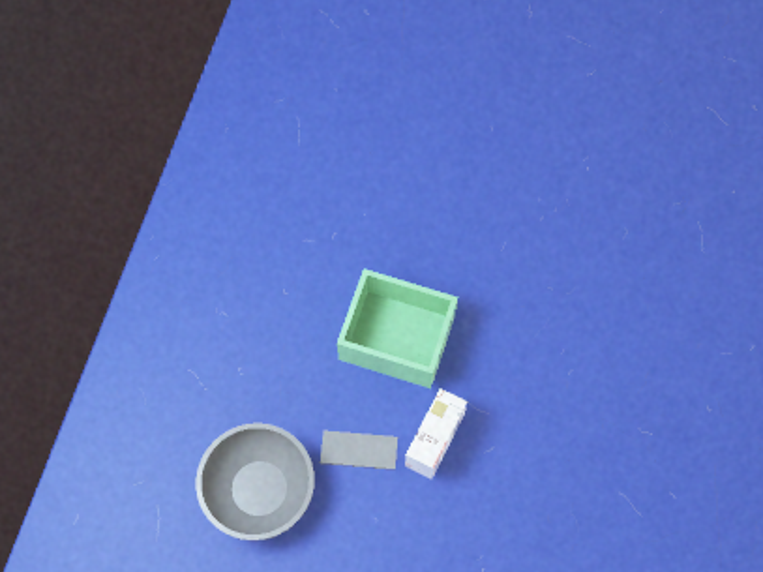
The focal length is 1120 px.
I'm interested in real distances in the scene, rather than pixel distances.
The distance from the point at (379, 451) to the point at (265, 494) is 99 mm.
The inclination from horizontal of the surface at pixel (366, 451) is 0 degrees.
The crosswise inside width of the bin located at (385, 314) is 60 mm.
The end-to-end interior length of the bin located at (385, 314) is 72 mm.
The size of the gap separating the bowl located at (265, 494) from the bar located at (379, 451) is 16 mm.
